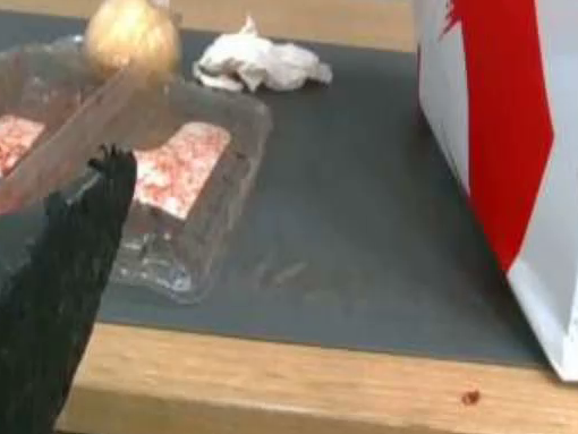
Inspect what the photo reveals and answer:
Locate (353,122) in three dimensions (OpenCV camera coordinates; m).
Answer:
(0.054, -0.060, 0.457)

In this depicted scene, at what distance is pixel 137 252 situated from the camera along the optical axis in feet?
0.962

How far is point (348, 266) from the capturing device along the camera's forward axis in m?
0.315

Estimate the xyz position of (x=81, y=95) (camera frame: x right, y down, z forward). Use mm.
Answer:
(-165, -74, 445)

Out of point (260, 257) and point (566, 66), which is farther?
point (260, 257)

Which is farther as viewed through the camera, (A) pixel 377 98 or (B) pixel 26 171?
(A) pixel 377 98

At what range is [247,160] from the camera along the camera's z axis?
393mm

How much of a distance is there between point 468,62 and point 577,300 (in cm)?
10.3

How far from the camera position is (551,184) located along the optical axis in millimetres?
246

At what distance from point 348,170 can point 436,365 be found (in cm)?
15.6

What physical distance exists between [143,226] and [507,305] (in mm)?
200

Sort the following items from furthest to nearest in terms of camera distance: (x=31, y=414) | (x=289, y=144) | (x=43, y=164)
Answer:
(x=289, y=144), (x=43, y=164), (x=31, y=414)

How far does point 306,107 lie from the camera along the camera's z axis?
0.476 metres

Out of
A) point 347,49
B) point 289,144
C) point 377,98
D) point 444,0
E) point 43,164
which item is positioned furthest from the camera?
point 347,49

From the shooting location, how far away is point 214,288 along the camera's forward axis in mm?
297

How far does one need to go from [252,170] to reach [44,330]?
296 mm

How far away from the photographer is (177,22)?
49.6 cm

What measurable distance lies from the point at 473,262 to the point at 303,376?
0.128 metres

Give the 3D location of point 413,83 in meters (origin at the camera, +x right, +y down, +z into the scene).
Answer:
(0.122, -0.100, 0.533)

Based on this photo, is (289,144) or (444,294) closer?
(444,294)

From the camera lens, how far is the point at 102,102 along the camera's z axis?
0.395 m

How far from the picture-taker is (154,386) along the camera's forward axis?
25.0 centimetres

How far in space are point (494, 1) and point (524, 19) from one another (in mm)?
19
